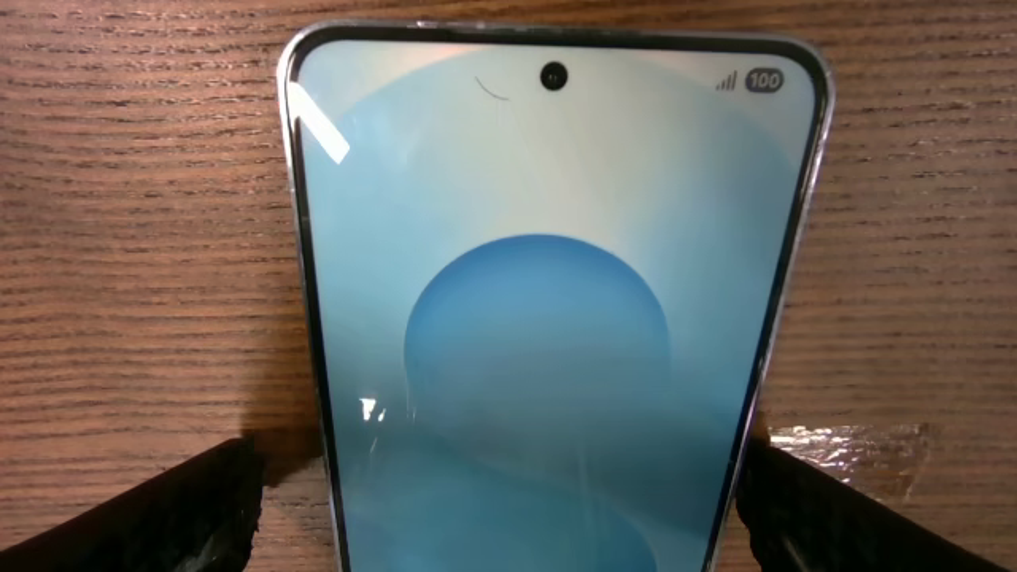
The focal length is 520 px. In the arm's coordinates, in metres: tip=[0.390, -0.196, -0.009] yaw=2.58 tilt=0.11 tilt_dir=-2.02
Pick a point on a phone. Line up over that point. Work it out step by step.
Phone: at (552, 177)
Where the gripper would land: (504, 469)
Error right in the image ≈ 0.006 m
Error up in the image ≈ 0.054 m
Image right, in the arm's axes = (cos(yaw), sin(yaw)) = (cos(2.58), sin(2.58)) = (-0.846, 0.533)
Image up, in the arm's axes = (-sin(yaw), cos(yaw)) = (-0.533, -0.846)
Move = error right * image right + error up * image up = 0.006 * (-0.846, 0.533) + 0.054 * (-0.533, -0.846) = (-0.034, -0.042) m
Target = tip + move = (0.390, -0.196) + (-0.034, -0.042) = (0.356, -0.238) m
Length of the move = sqrt((-0.034)^2 + (-0.042)^2) = 0.054 m
Already lined up (within 0.02 m)? 0.054 >= 0.02, so no
